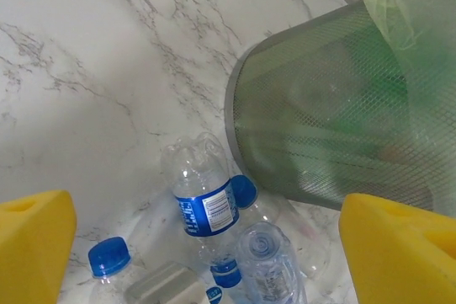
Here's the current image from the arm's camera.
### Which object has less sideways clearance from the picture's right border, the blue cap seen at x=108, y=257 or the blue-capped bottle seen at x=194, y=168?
the blue-capped bottle

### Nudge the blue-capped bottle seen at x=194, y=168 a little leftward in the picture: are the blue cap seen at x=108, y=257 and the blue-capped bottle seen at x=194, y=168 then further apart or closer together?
closer together

